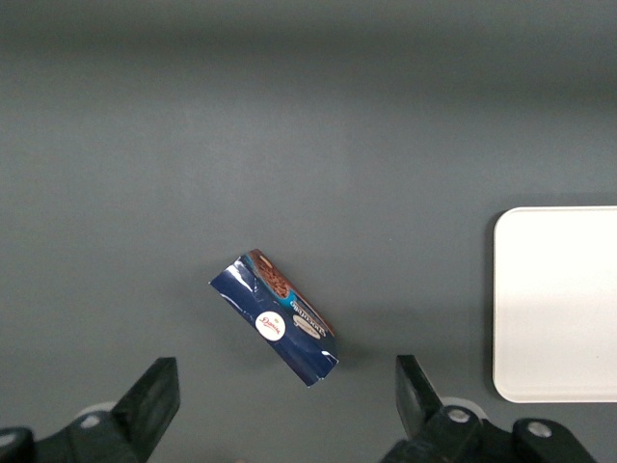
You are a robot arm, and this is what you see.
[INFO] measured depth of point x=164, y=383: 13.5 cm
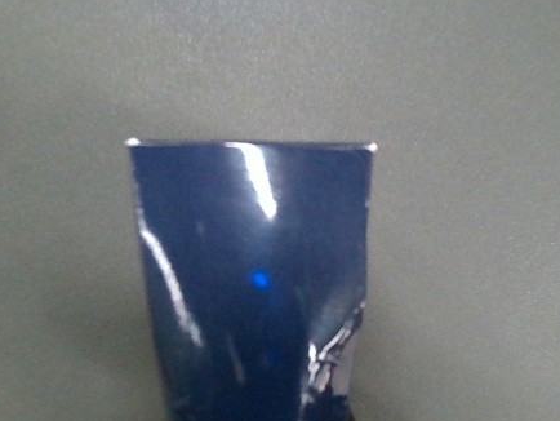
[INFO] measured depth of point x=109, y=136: 15.8 cm
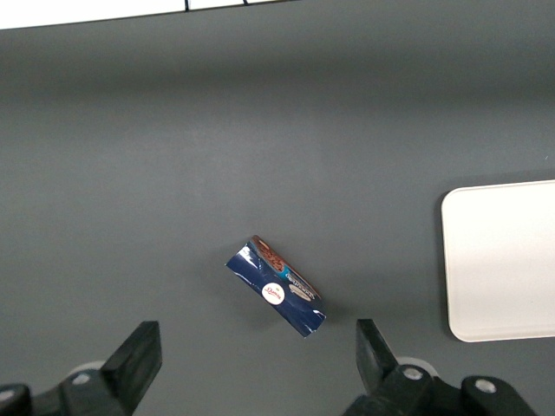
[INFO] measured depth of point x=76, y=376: 10.4 cm
